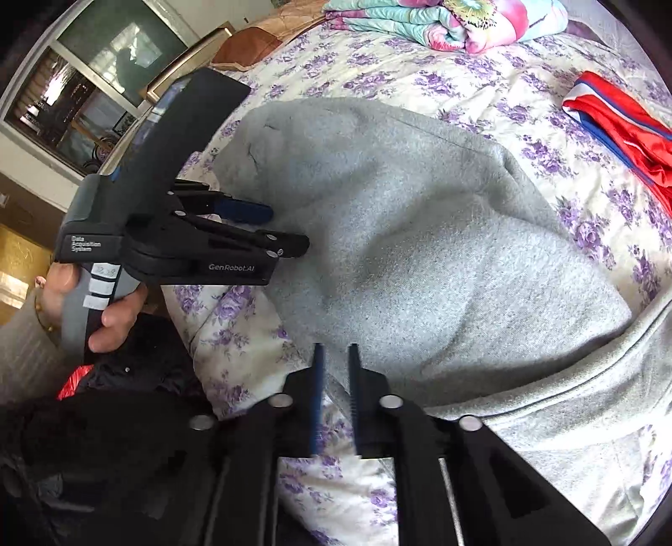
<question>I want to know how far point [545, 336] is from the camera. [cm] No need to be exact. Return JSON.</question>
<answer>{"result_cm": 12}</answer>
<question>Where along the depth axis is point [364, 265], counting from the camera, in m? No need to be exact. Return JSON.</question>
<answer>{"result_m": 0.18}</answer>
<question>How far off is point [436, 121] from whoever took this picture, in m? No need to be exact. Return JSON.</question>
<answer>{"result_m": 0.19}</answer>
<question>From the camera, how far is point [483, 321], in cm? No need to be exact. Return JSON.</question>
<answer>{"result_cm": 14}</answer>
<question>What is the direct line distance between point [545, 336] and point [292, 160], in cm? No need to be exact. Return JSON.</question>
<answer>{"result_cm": 24}</answer>
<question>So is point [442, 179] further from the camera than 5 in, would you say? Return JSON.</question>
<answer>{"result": true}</answer>
